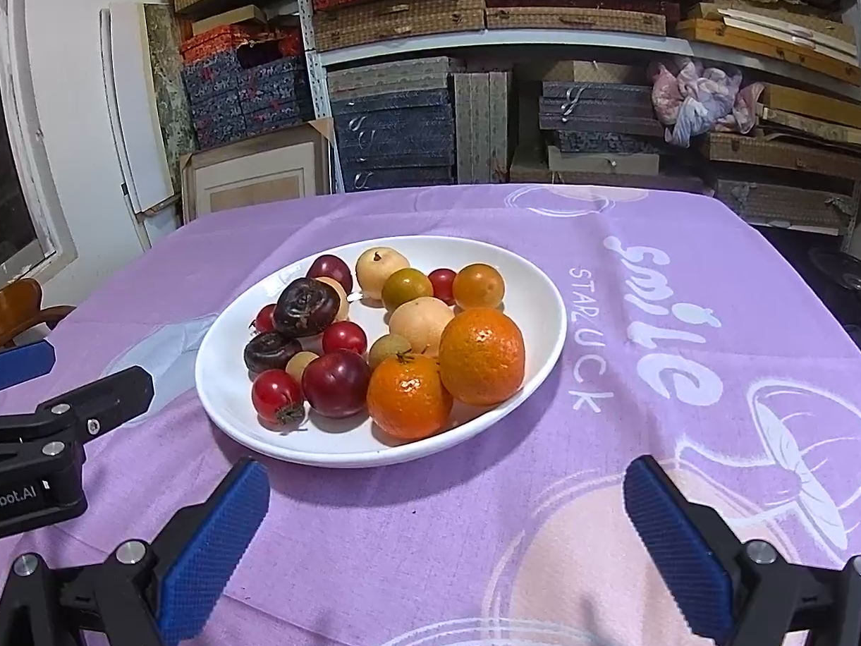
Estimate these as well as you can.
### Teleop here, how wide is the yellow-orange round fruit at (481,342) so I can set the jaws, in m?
Approximately 0.041 m.

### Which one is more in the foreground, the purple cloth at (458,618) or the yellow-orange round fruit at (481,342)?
Going with the purple cloth.

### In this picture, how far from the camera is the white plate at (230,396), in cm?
It's about 25.8 cm away.

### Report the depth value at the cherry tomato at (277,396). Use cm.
I'd say 23.6 cm.

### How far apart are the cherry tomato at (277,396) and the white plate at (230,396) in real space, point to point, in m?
0.049 m

